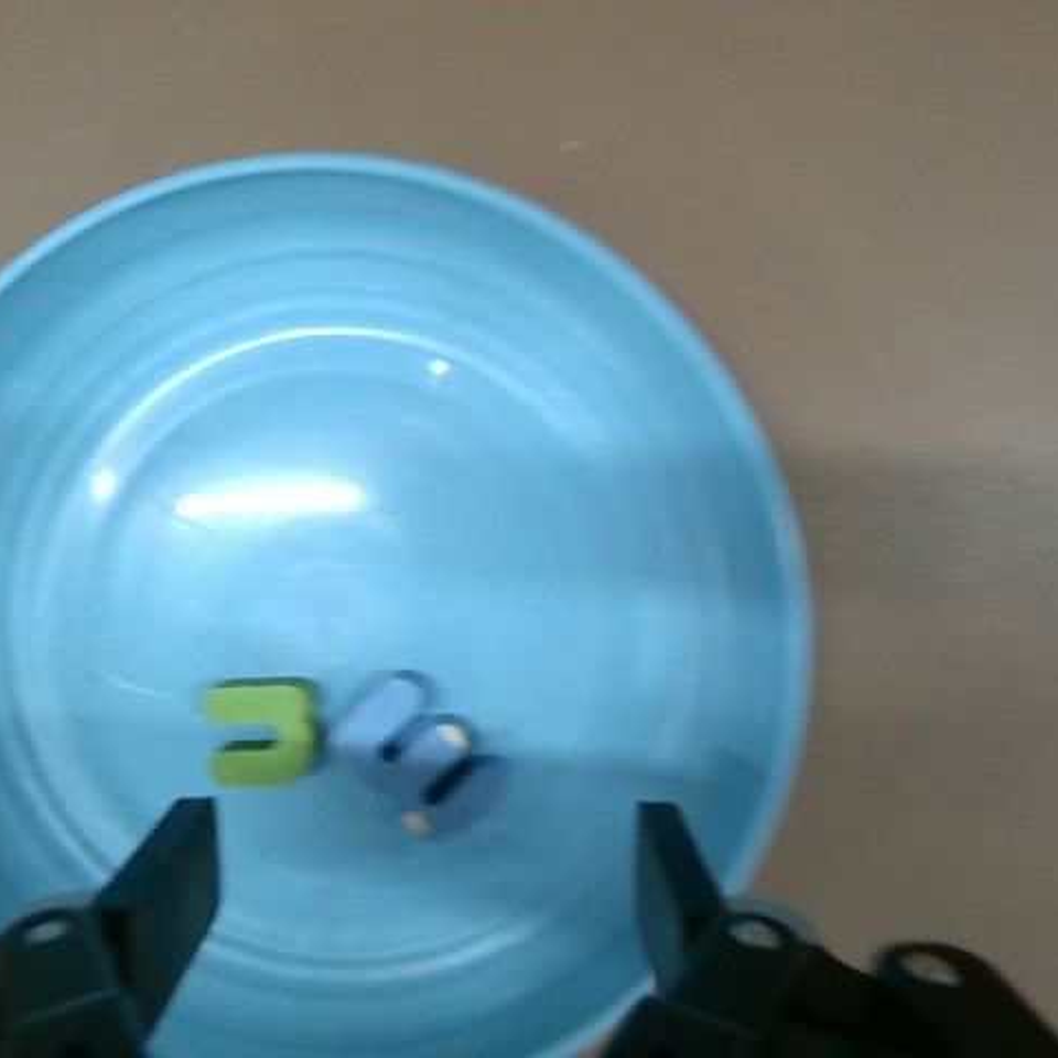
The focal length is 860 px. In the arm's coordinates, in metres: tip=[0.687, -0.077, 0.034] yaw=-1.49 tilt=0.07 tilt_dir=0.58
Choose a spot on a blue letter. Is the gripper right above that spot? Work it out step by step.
Blue letter: pixel (422, 757)
Going straight down, the gripper lands at: (436, 815)
Gap right in the image ≈ -0.003 m
Gap up in the image ≈ 0.013 m
Image right, in the arm's axes = (cos(yaw), sin(yaw)) = (cos(-1.49), sin(-1.49)) = (0.081, -0.997)
Image up, in the arm's axes = (-sin(yaw), cos(yaw)) = (0.997, 0.081)
Move = gap right × image right + gap up × image up = -0.003 × (0.081, -0.997) + 0.013 × (0.997, 0.081) = (0.013, 0.004) m
Goal = tip + move = (0.687, -0.077) + (0.013, 0.004) = (0.700, -0.073) m
Distance to move = √(0.013² + 0.004²) = 0.014 m
Lined up (within 0.02 m)? 0.014 < 0.02, so yes
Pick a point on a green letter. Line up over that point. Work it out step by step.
Green letter: pixel (263, 735)
Going straight down, the gripper lands at: (436, 815)
Gap right in the image ≈ -0.040 m
Gap up in the image ≈ 0.017 m
Image right, in the arm's axes = (cos(yaw), sin(yaw)) = (cos(-1.49), sin(-1.49)) = (0.081, -0.997)
Image up, in the arm's axes = (-sin(yaw), cos(yaw)) = (0.997, 0.081)
Move = gap right × image right + gap up × image up = -0.040 × (0.081, -0.997) + 0.017 × (0.997, 0.081) = (0.014, 0.041) m
Goal = tip + move = (0.687, -0.077) + (0.014, 0.041) = (0.701, -0.036) m
Distance to move = √(0.014² + 0.041²) = 0.043 m
Lined up before the move (within 0.02 m)? 0.043 ≥ 0.02, so no
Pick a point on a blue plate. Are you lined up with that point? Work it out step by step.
Blue plate: pixel (320, 397)
Going straight down, the gripper lands at: (436, 815)
Gap right in the image ≈ -0.024 m
Gap up in the image ≈ 0.093 m
Image right, in the arm's axes = (cos(yaw), sin(yaw)) = (cos(-1.49), sin(-1.49)) = (0.081, -0.997)
Image up, in the arm's axes = (-sin(yaw), cos(yaw)) = (0.997, 0.081)
Move = gap right × image right + gap up × image up = -0.024 × (0.081, -0.997) + 0.093 × (0.997, 0.081) = (0.091, 0.031) m
Goal = tip + move = (0.687, -0.077) + (0.091, 0.031) = (0.778, -0.046) m
Distance to move = √(0.091² + 0.031²) = 0.096 m
Lined up (within 0.02 m)? 0.096 ≥ 0.02, so no
